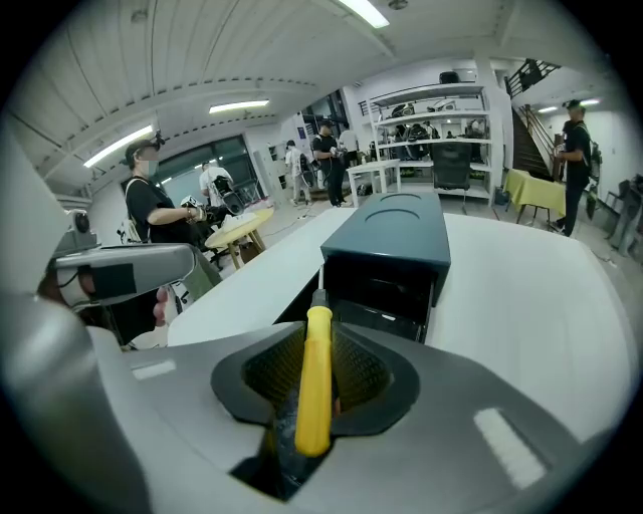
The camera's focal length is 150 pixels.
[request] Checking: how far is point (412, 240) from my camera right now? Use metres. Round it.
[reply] Approximately 0.16 m
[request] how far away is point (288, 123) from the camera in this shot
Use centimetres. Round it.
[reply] Approximately 424 cm
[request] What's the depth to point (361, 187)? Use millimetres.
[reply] Approximately 3370 mm
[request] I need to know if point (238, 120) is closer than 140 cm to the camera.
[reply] No
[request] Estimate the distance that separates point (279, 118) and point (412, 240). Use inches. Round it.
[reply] Approximately 229 in
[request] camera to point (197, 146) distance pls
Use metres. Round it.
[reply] Approximately 3.14 m
